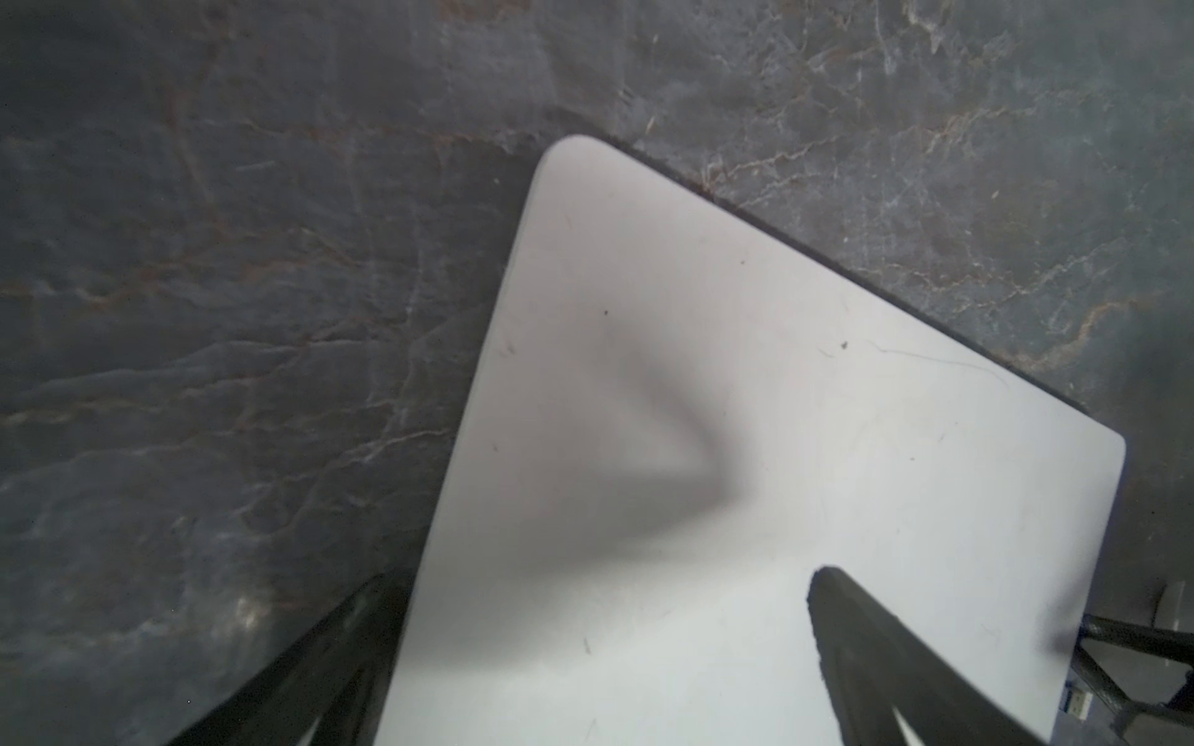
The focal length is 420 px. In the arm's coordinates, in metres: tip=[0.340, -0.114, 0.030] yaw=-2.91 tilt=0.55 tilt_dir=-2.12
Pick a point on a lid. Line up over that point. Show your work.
Lid: pixel (647, 387)
Going straight down, the gripper lands at: (580, 564)
Error right in the image: about 0.019 m
Error up in the image: about 0.043 m
Image right, in the arm's axes = (cos(yaw), sin(yaw)) = (cos(-2.91), sin(-2.91)) = (-0.973, -0.230)
Image up, in the arm's axes = (-sin(yaw), cos(yaw)) = (0.230, -0.973)
Move = error right * image right + error up * image up = 0.019 * (-0.973, -0.230) + 0.043 * (0.230, -0.973) = (-0.009, -0.046) m
New position = tip + move = (0.340, -0.114) + (-0.009, -0.046) = (0.331, -0.160) m
Length of the move = sqrt((-0.009)^2 + (-0.046)^2) = 0.047 m
Lined up to begin with (within 0.02 m)? 0.047 >= 0.02, so no
